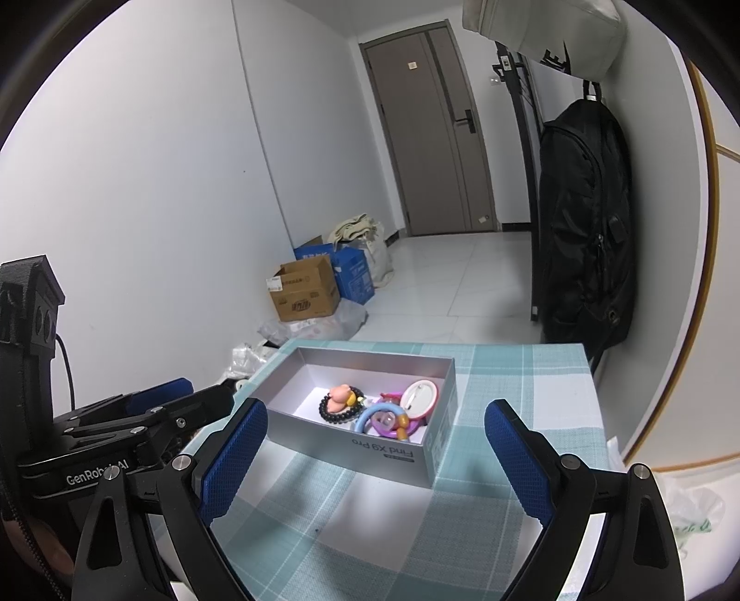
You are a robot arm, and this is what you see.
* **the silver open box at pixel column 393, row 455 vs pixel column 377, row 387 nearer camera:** The silver open box at pixel column 393, row 455
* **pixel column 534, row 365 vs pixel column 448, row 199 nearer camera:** Pixel column 534, row 365
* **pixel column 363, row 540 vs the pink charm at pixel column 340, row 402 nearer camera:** Pixel column 363, row 540
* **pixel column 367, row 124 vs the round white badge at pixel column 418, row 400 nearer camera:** The round white badge at pixel column 418, row 400
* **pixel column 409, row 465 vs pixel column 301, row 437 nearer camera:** Pixel column 409, row 465
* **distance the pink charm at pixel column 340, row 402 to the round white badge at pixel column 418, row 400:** 9 centimeters
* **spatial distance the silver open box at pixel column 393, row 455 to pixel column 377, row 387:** 12 centimeters
